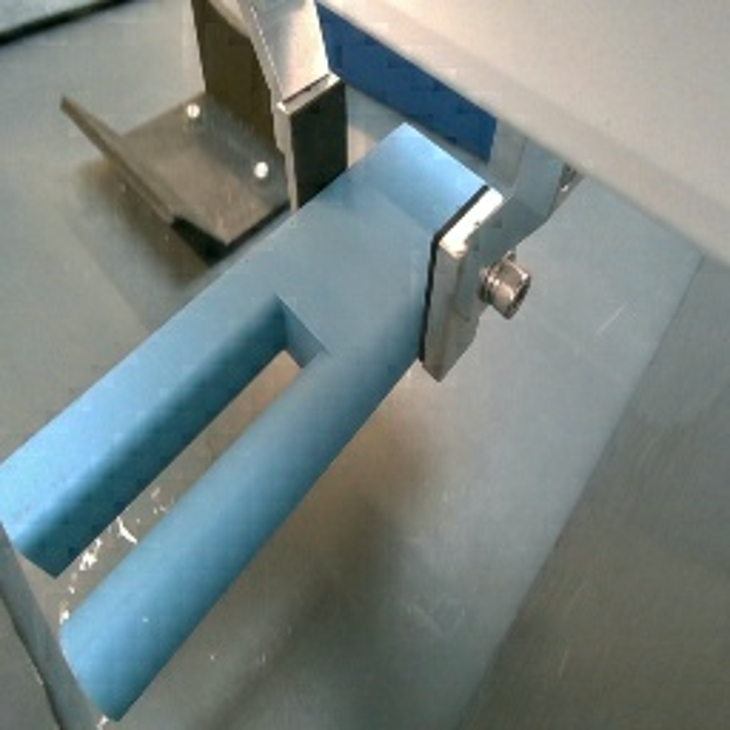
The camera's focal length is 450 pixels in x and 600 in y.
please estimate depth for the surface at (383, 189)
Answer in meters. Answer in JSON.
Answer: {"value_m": 0.150}
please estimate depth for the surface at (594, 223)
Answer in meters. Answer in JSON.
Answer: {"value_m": 0.293}
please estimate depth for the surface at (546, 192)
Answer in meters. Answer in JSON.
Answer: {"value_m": 0.098}
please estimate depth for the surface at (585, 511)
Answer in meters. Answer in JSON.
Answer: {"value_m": 0.183}
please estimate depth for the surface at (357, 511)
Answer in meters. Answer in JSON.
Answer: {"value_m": 0.190}
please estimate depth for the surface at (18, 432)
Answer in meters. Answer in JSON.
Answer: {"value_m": 0.200}
